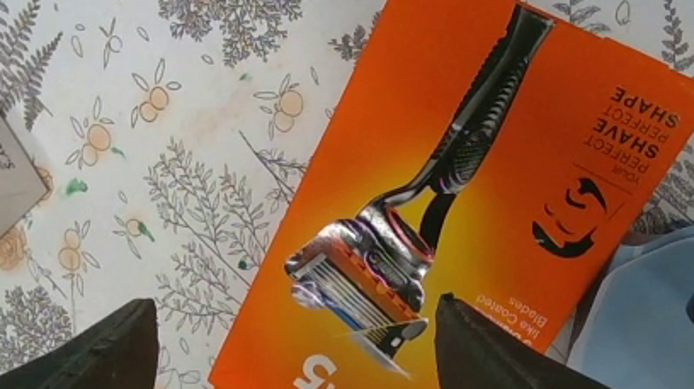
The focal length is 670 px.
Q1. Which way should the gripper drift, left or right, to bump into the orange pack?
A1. right

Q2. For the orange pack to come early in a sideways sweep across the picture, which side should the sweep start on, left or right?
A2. right

